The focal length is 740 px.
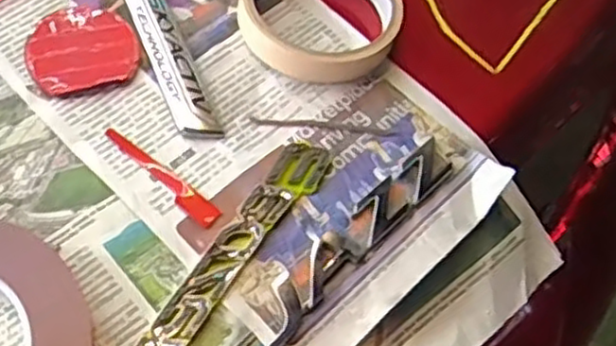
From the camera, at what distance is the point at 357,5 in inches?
17.74

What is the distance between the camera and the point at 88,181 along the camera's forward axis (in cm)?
34.4

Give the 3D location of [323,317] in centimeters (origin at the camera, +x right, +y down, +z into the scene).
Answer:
(0.6, 6.4, 32.6)

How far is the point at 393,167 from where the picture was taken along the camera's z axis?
37.1 cm

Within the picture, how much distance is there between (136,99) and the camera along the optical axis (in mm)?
372

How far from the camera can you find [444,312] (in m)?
0.350

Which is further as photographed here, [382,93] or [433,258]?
[382,93]

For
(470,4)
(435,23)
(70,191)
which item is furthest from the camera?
(435,23)

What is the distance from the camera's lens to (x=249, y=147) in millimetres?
368

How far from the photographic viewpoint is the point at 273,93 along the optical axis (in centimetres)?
38.8

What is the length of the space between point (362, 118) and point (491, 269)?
9.9 centimetres

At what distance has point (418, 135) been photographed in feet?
1.263

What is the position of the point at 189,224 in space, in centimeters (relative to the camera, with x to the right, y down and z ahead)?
(-5.5, 2.4, 33.7)

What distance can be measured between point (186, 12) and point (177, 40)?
2.5 centimetres

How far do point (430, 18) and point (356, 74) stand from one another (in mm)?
1281

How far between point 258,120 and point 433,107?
0.094 metres

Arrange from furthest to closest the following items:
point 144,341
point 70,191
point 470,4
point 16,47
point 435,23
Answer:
point 435,23, point 470,4, point 16,47, point 70,191, point 144,341

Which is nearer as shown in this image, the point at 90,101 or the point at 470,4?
the point at 90,101

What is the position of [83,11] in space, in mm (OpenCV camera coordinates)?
(-123, -88, 391)

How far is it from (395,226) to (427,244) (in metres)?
0.017

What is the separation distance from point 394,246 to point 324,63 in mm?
104

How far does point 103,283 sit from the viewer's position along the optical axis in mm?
317

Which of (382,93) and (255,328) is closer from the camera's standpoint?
(255,328)
